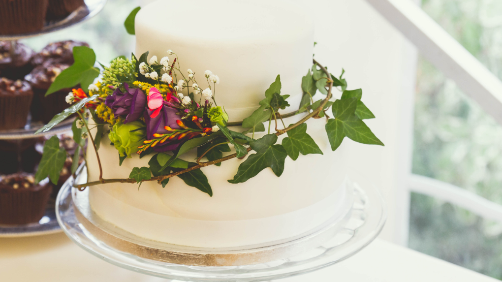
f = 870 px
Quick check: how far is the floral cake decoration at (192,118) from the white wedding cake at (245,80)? Approximately 5.9 cm.
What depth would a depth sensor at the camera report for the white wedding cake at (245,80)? Approximately 73.4 cm.
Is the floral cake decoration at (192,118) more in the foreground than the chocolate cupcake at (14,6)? Yes.
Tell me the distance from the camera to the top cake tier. Approximately 72.2 cm.
